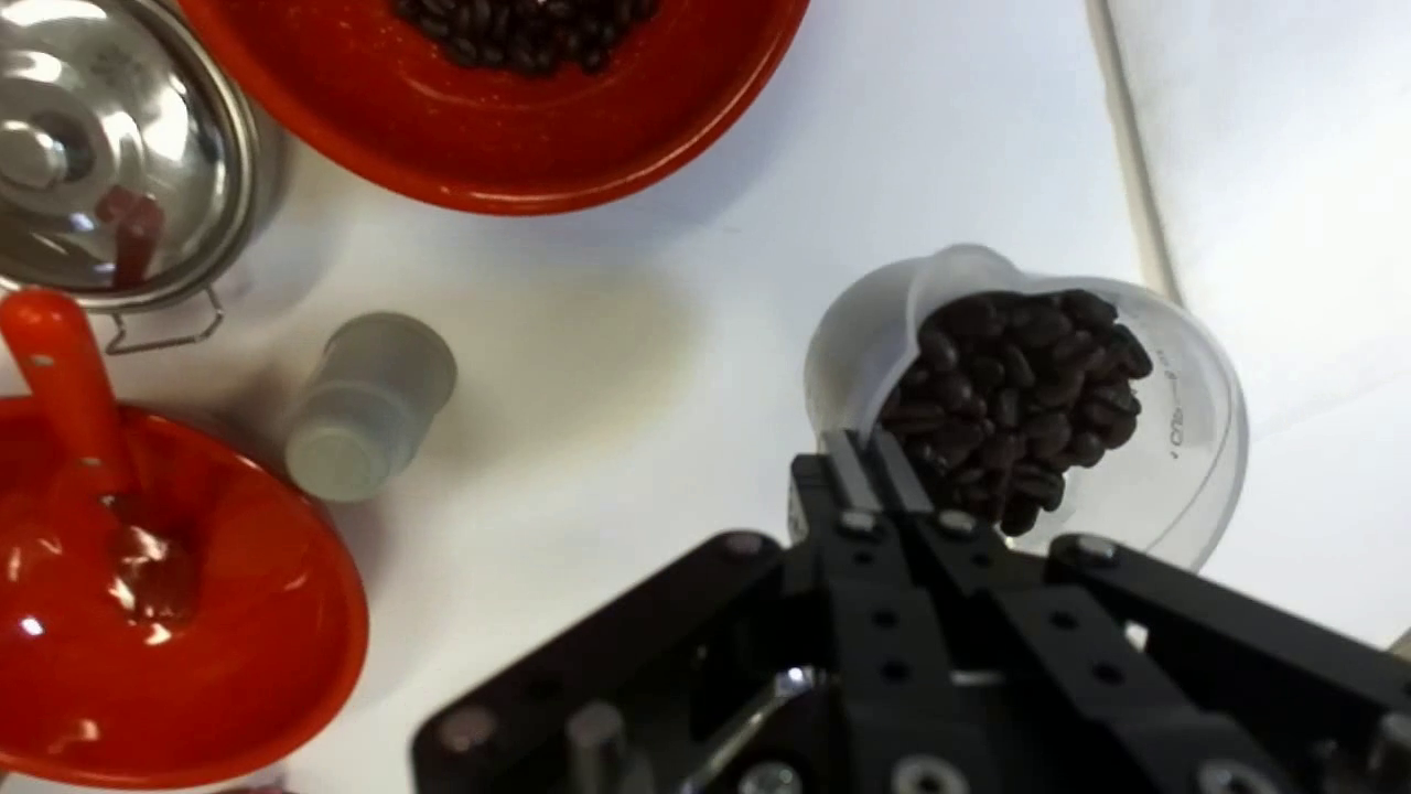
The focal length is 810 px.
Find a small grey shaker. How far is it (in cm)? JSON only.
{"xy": [375, 403], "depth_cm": 23.5}
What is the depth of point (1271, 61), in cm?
27.6
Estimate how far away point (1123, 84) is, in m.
0.28
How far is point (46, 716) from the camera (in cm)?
29.8
